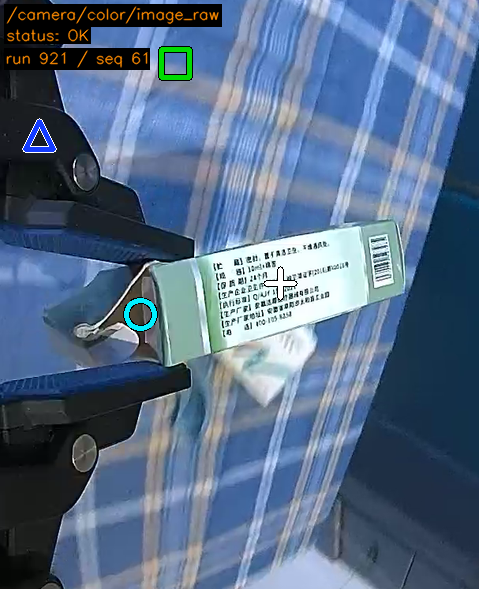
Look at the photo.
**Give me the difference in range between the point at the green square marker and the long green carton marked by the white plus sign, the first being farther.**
66 mm

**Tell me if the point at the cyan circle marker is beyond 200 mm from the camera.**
nope

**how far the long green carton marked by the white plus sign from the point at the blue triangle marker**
76 mm

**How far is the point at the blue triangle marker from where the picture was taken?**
70 mm

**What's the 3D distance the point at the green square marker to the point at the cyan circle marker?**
131 mm

